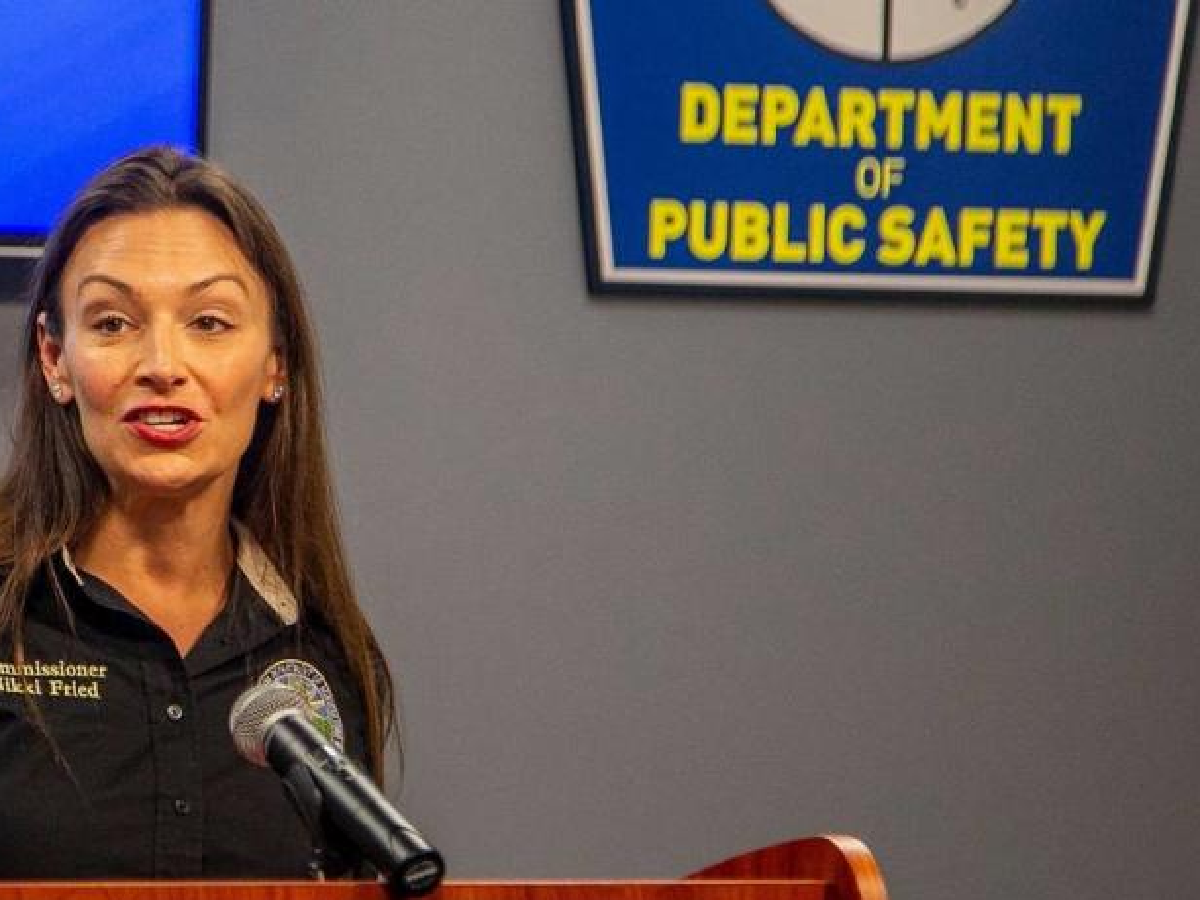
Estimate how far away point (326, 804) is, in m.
3.477
